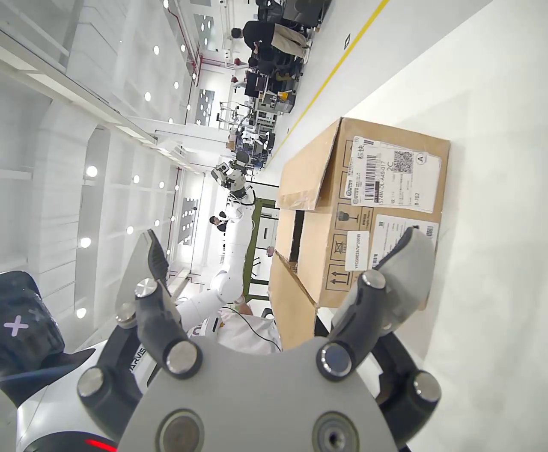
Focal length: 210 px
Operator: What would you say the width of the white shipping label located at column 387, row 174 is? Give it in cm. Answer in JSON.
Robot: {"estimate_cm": 7.8}
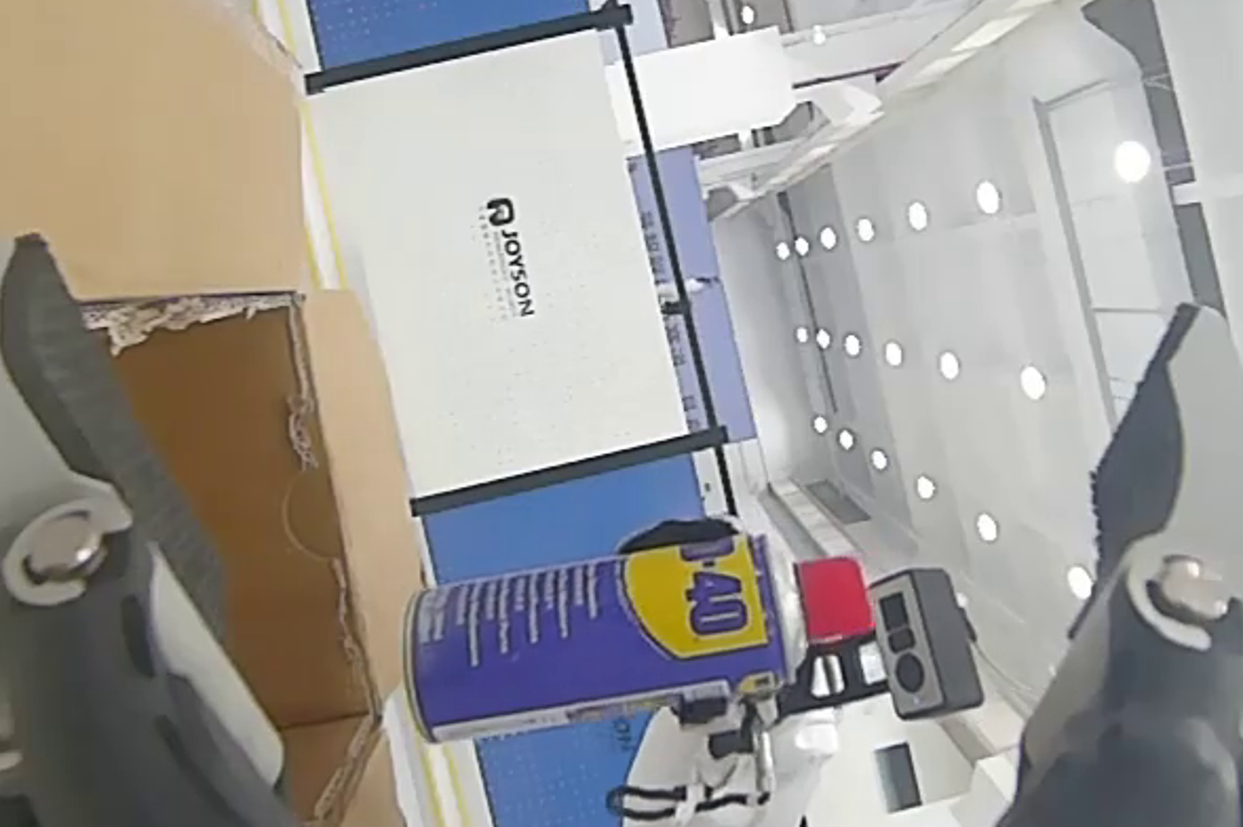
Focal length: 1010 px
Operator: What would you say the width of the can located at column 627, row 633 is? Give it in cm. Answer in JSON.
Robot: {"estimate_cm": 6.1}
